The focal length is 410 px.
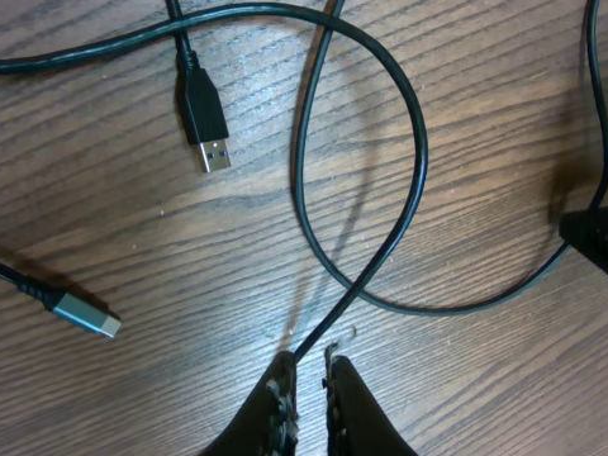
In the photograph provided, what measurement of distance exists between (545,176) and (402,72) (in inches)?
4.37

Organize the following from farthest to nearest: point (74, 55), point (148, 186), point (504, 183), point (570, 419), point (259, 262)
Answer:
1. point (570, 419)
2. point (504, 183)
3. point (259, 262)
4. point (148, 186)
5. point (74, 55)

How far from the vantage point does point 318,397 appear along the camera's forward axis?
0.747ft

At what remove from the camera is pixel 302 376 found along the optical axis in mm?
222

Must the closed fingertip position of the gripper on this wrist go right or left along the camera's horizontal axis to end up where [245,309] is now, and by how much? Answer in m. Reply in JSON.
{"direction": "left", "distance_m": 0.031}

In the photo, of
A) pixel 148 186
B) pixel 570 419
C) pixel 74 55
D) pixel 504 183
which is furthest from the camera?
pixel 570 419

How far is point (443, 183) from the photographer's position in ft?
0.699

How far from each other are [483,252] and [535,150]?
0.208ft

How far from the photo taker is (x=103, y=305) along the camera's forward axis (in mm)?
186

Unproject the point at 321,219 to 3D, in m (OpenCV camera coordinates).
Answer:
(0.009, -0.004, 0.201)

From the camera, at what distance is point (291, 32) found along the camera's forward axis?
0.176 m

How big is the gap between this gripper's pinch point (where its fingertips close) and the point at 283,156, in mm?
116

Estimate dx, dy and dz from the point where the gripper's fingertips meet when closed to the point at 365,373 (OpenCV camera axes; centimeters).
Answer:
(3.2, 4.8, 13.7)

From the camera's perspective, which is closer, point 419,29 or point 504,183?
point 419,29

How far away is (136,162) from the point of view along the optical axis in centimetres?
17.5

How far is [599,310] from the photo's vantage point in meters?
0.267

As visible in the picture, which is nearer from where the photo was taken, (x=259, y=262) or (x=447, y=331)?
(x=259, y=262)

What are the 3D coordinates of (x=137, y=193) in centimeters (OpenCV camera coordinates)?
(-7.1, -1.5, 17.8)

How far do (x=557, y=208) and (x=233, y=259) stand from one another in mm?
189

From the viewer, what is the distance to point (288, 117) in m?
0.185

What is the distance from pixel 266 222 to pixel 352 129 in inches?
2.35

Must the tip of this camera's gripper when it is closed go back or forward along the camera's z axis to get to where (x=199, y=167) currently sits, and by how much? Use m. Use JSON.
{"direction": "forward", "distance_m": 0.086}

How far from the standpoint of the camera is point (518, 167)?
22.2 centimetres

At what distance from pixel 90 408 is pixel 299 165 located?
5.97 inches

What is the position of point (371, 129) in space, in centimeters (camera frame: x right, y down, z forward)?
(3.3, -4.7, 19.6)

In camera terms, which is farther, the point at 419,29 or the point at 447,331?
the point at 447,331

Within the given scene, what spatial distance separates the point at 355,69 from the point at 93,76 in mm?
110
